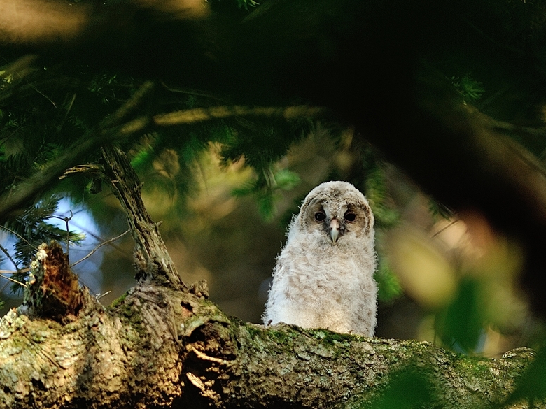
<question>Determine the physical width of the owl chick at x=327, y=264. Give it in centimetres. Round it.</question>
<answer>Around 16 centimetres.</answer>
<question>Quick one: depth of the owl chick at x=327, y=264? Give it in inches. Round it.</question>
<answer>Around 61 inches.</answer>
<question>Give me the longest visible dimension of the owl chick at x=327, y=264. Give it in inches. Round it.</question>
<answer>Around 10 inches.</answer>
